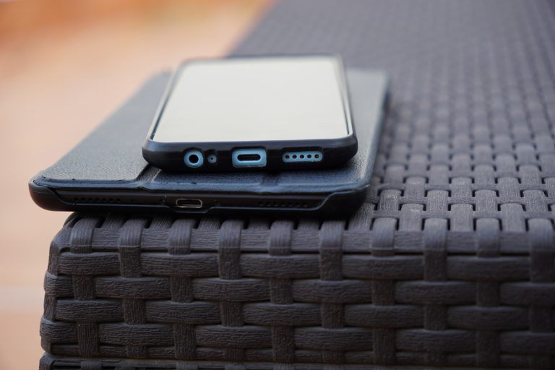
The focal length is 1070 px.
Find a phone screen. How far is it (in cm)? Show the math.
Pixel: (256, 101)
Edges: (163, 107), (345, 95)
Apparent size = √((345 - 163)² + (107 - 95)²) = 182 px
Actual size ≈ 7.4 cm
Depth = focal length · actual size / apparent size = 1070 · 7.4 / 182 = 43.5 cm
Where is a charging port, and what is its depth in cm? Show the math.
Pixel: (248, 157)
Edges: (231, 157), (265, 157)
Apparent size = 265 - 231 = 34 px
Actual size ≈ 1.2 cm
Depth = focal length · actual size / apparent size = 1070 · 1.2 / 34 = 37.8 cm
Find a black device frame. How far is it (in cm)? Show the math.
Pixel: (208, 202)
Edges: (32, 196), (361, 202)
Apparent size = √((361 - 32)² + (202 - 196)²) = 329 px
Actual size ≈ 11.6 cm
Depth = focal length · actual size / apparent size = 1070 · 11.6 / 329 = 37.7 cm
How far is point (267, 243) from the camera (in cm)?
36.7
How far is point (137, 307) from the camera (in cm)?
37.6
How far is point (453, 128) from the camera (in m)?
0.473
